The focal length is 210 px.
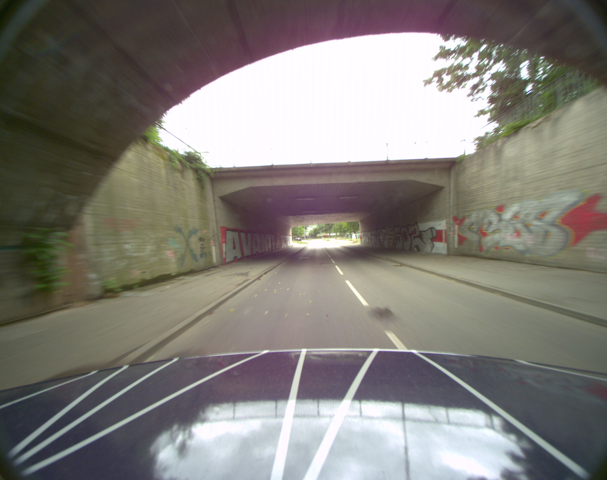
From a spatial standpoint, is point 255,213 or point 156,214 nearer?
point 156,214

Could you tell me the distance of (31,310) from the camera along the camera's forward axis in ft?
14.5

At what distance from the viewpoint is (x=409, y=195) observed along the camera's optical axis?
16162 mm

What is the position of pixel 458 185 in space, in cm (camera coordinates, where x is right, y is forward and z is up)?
(890, 1232, 328)

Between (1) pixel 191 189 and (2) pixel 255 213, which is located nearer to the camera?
(1) pixel 191 189

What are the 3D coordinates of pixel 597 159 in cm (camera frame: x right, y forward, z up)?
(853, 620, 240)

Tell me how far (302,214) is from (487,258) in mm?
19702

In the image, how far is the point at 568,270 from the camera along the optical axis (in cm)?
697

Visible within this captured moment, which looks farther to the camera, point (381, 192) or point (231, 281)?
point (381, 192)

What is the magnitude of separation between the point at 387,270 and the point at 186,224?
33.0 ft

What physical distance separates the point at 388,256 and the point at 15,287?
17.3 metres

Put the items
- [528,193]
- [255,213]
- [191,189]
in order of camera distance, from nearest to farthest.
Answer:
[528,193] → [191,189] → [255,213]

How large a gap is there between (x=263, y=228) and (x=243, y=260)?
24.4ft

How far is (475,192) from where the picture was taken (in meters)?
11.0

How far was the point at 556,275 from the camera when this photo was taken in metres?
6.74

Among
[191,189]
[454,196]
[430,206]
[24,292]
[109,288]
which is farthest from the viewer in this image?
[430,206]

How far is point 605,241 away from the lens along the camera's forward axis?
608 cm

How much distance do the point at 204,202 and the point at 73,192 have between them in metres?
7.62

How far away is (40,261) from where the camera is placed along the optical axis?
4496 millimetres

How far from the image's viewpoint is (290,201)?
58.8 feet

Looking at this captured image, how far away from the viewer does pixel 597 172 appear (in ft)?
20.4

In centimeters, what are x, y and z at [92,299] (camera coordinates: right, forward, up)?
(-555, 558, -149)

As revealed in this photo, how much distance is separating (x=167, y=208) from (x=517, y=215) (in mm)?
14498
